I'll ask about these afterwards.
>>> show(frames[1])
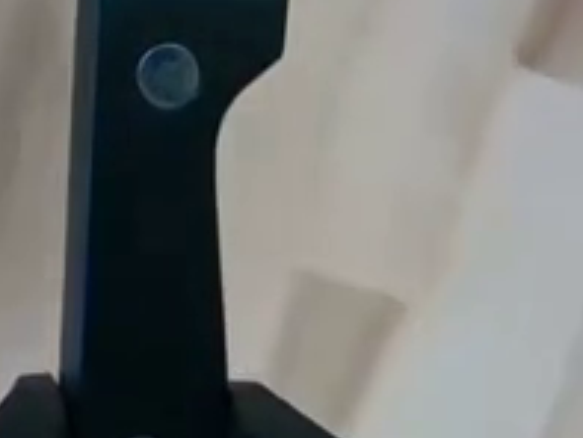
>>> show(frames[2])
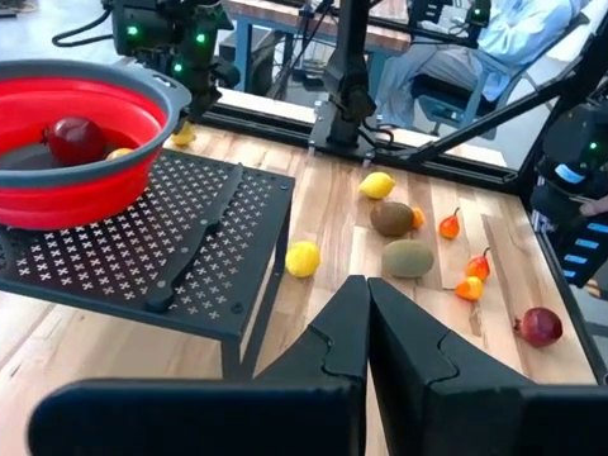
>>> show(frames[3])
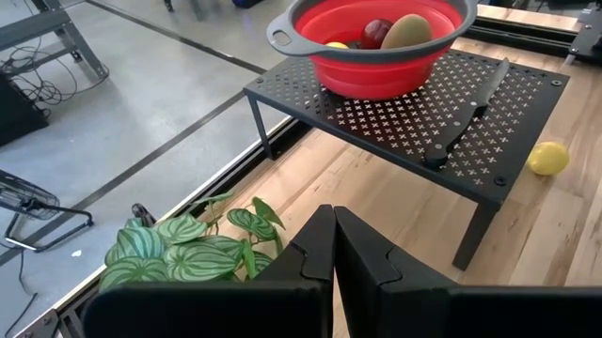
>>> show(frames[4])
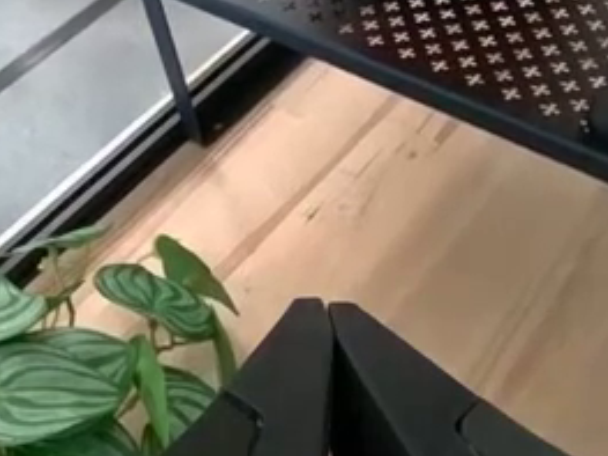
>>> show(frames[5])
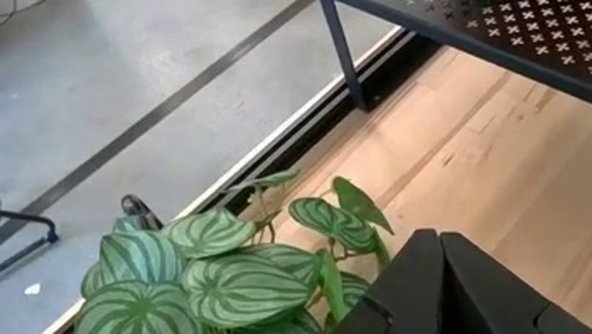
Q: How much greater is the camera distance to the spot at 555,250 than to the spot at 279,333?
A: 0.089 meters
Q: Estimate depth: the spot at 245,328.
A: 0.239 meters
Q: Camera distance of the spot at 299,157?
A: 0.472 meters
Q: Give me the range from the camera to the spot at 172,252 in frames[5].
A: 0.279 meters
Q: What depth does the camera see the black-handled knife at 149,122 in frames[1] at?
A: 0.090 meters
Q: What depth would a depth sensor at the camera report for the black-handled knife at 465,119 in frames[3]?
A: 0.297 meters
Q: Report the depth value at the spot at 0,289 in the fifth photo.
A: 1.708 meters
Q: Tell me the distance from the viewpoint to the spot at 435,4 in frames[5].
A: 0.338 meters
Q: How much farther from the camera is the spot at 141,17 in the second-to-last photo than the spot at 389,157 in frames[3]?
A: 1.766 meters
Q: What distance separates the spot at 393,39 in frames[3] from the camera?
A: 0.329 meters
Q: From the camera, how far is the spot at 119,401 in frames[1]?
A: 0.093 meters
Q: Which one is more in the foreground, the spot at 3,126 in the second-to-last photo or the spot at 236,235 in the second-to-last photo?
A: the spot at 236,235 in the second-to-last photo
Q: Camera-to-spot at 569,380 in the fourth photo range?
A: 0.366 meters
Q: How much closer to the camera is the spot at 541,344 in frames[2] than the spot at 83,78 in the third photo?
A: 2.207 meters
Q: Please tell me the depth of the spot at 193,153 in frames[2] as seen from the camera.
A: 0.725 meters
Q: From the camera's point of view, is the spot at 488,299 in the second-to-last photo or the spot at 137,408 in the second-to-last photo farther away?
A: the spot at 488,299 in the second-to-last photo
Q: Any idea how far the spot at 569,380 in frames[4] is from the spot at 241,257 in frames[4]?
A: 0.182 meters
